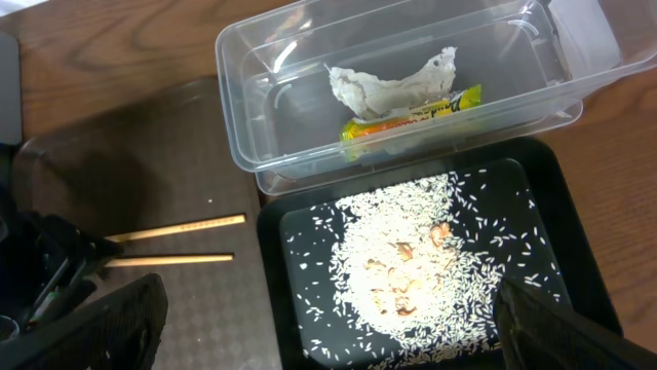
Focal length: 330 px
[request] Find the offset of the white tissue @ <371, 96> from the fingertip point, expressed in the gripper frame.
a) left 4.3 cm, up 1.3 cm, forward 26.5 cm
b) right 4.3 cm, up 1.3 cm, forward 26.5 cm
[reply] b)
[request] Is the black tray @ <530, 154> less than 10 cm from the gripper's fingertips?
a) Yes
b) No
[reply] b)
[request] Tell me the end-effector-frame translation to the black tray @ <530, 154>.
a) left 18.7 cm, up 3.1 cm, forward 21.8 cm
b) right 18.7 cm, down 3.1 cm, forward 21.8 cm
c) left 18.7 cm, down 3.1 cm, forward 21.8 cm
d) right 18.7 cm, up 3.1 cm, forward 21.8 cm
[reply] b)
